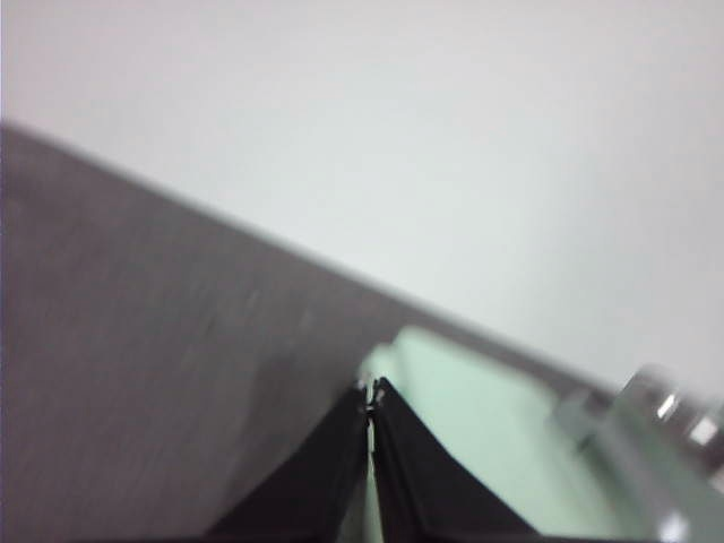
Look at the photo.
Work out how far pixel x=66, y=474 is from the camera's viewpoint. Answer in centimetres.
roughly 27.7 centimetres
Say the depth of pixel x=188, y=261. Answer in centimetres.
roughly 55.0 centimetres
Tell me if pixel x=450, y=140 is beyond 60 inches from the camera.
nope
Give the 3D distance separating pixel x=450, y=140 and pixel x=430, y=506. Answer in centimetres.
roughly 67.5 centimetres
